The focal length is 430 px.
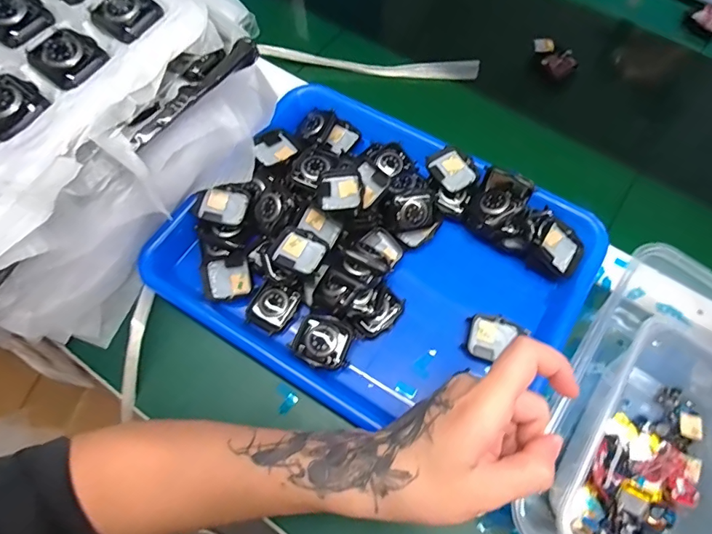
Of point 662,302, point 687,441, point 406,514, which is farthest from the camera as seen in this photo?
point 662,302

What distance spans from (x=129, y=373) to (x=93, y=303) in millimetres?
63

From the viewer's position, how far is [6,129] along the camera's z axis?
0.931ft

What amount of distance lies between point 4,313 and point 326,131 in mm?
284

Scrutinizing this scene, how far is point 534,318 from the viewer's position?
0.352 meters

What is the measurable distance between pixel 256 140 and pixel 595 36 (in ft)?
3.387

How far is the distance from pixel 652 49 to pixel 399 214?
908 millimetres

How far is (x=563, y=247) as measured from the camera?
0.355m

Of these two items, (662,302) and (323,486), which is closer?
(323,486)

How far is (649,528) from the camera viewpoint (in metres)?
0.276

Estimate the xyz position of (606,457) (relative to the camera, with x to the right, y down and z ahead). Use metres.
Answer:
(0.175, 0.132, 0.286)

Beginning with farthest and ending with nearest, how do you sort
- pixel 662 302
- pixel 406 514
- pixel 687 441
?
pixel 662 302 > pixel 687 441 > pixel 406 514

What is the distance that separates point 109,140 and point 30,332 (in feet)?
0.489

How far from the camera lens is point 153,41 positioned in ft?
0.993

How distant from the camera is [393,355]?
0.351 meters

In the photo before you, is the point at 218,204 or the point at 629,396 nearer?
the point at 629,396

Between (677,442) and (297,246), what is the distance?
1.070 feet

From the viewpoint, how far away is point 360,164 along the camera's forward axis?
37.2 cm

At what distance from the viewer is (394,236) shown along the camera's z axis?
382mm

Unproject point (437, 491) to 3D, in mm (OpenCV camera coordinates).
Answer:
(43, 118, 224)

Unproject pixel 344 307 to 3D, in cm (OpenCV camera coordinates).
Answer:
(-0.8, 3.2, 34.3)

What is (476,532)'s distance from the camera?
29.9 centimetres
